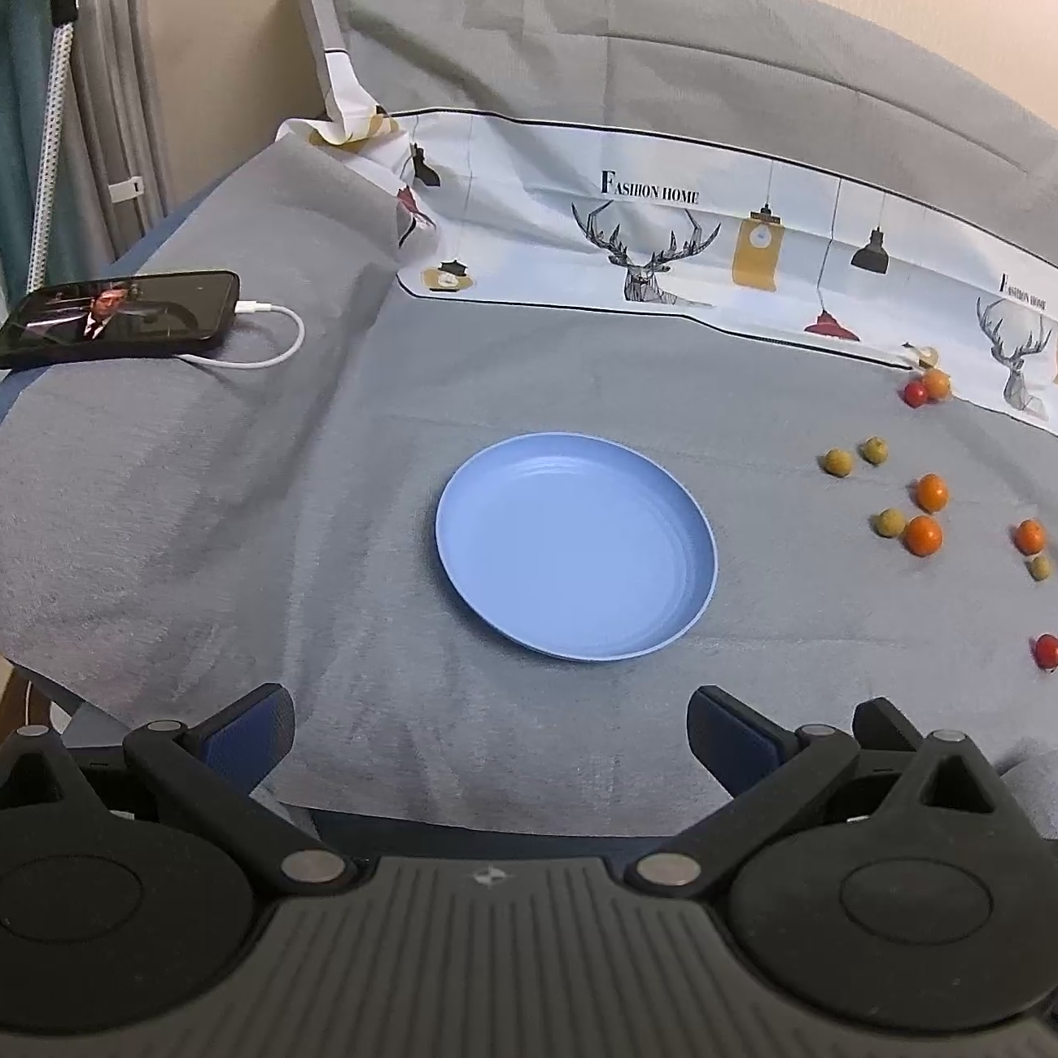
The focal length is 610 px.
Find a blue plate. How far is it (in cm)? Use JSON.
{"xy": [568, 538], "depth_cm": 42.5}
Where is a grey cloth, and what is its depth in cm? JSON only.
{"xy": [170, 538], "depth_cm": 26.8}
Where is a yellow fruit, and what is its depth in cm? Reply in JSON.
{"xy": [839, 461], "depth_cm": 49.3}
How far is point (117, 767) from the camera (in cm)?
8.2
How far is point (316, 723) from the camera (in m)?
0.334
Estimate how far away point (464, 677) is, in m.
0.359
